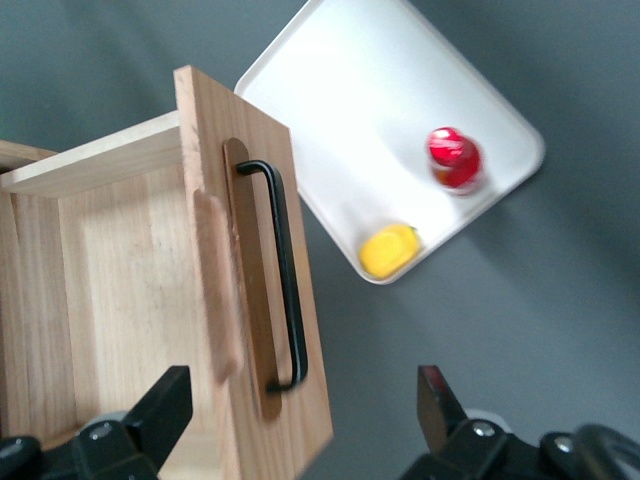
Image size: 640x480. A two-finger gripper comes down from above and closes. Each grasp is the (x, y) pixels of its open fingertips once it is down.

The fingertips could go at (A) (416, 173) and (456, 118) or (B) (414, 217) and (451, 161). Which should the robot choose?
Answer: A

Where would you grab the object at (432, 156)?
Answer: [[448, 110], [463, 193]]

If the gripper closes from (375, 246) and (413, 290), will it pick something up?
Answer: No

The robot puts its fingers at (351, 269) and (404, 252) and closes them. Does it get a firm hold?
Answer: No

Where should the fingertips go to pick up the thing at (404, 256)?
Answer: [[374, 228], [408, 273]]

